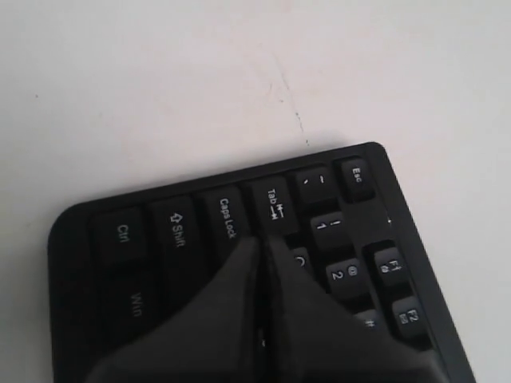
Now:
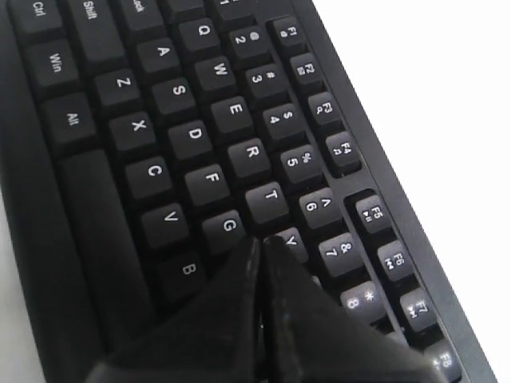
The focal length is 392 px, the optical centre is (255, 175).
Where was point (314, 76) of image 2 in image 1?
[421, 326]
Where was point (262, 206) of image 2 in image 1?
out of view
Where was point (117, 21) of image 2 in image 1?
[206, 247]
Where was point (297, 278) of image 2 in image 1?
on the gripper
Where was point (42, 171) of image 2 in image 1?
out of view
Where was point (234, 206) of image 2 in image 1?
out of view
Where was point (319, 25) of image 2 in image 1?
[424, 253]
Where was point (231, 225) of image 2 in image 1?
out of view
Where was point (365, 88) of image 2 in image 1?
[461, 306]
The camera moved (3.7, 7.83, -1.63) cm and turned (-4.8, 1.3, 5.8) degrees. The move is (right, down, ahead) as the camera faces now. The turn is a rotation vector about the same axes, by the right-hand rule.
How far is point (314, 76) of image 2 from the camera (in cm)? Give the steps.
In image 1: (421, 326)
Lens distortion: small
Without the rotation = (421, 326) rotated by (4.8, -1.3, -5.8) degrees = (419, 272)
Shift in y = 272 - 76 = 196 px
Pixels from centre = 272 - 175 = 97 px
Depth = (focal length * move down - pixels from centre * move ahead) / shift = (392 * 7.83 - 97 * (-1.63)) / 196 = (3069.36 - (-158.11)) / 196 = 3227.47 / 196 = 16.5 cm
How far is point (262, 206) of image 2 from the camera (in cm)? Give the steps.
In image 1: out of view, so can't triangulate
Depth ≈ 14.8 cm
